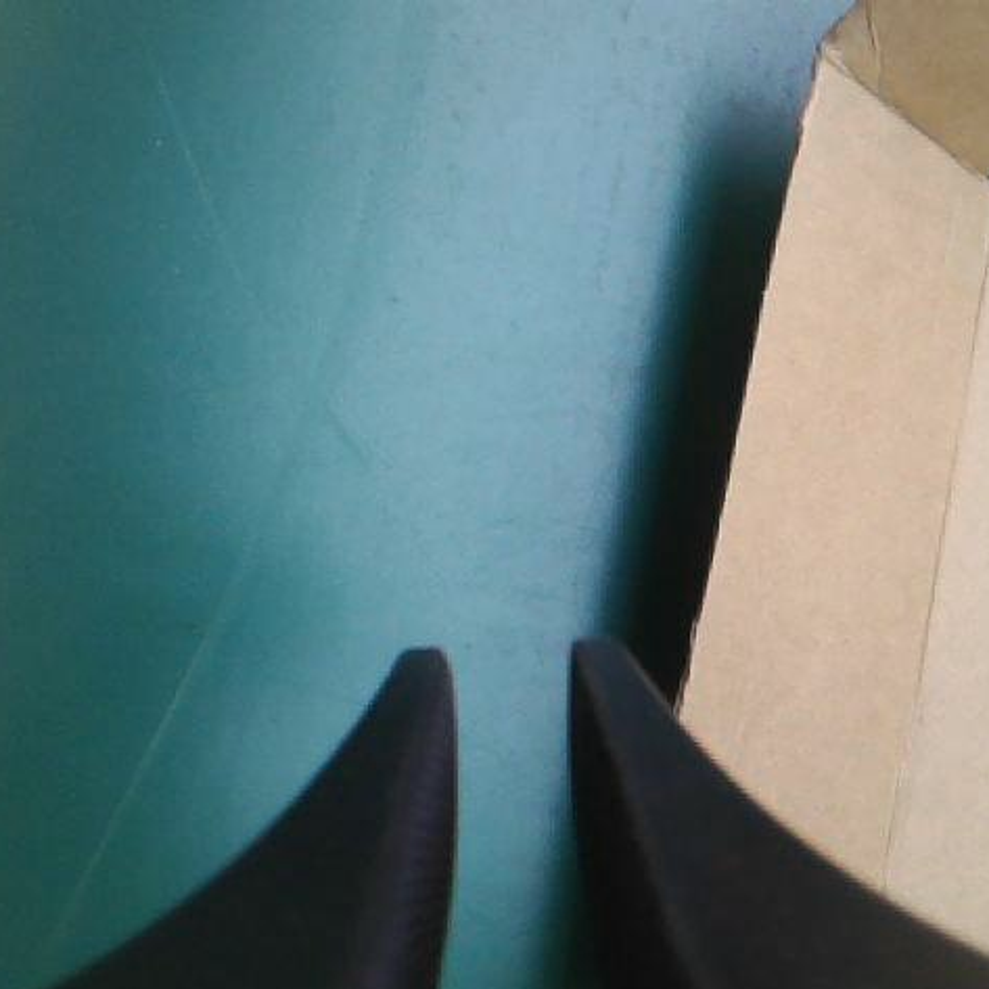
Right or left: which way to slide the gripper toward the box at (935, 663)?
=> right
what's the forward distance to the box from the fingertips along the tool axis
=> 7.2 in
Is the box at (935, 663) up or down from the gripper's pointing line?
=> down
